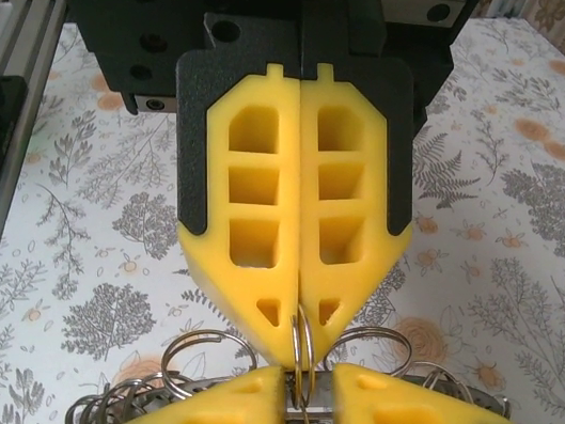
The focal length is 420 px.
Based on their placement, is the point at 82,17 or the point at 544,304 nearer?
the point at 82,17

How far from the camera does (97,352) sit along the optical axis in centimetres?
28.8

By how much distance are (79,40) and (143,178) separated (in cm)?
27.6

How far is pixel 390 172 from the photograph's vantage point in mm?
92

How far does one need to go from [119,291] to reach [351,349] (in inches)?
7.07

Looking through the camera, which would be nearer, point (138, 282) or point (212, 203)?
point (212, 203)

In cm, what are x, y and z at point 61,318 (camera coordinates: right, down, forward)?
(-15.8, 7.7, 30.3)

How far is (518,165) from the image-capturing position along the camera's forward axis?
0.438 meters

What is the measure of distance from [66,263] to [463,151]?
0.399 m

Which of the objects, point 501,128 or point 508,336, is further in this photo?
point 501,128

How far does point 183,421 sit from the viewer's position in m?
0.068

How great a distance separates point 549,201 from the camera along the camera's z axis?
405 millimetres

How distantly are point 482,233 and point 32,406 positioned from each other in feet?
1.222

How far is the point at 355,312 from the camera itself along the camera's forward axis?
9.1cm

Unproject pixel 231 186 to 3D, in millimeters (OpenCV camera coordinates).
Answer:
(-11, -6, 92)

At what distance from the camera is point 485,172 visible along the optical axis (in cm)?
42.7

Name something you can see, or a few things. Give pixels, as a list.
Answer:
- keyring (296, 349)

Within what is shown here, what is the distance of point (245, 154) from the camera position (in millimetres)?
88
